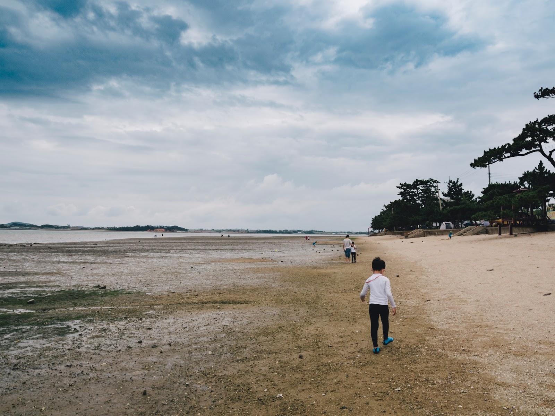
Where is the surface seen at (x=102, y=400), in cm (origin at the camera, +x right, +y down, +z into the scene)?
(-284, 313, 565)

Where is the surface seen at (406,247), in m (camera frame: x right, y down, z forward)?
(15.72, 4.85, 42.59)

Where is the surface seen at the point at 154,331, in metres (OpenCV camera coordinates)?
(-3.37, 3.39, 9.55)

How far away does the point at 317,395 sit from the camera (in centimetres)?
570

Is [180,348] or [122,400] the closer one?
[122,400]

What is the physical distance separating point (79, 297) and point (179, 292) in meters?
4.00

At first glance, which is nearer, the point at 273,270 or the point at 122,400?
the point at 122,400

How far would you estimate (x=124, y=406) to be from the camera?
17.9 feet

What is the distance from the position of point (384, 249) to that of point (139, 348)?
132 feet

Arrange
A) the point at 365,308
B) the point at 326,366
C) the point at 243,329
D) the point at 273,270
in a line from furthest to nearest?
the point at 273,270
the point at 365,308
the point at 243,329
the point at 326,366

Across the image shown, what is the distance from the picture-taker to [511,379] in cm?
589

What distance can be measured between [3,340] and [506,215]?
3376cm

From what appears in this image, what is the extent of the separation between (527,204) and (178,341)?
32.7 m

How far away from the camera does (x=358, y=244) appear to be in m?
73.8

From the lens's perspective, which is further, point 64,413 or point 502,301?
point 502,301

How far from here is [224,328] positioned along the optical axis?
9.78 m

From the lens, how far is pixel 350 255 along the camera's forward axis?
93.2ft

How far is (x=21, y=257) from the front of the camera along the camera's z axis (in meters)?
34.5

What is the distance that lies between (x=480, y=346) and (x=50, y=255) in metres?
41.8

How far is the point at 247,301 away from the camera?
13.4m

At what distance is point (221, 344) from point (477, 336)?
596 centimetres

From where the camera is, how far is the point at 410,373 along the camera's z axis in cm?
639

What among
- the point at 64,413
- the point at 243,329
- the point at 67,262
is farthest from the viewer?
the point at 67,262
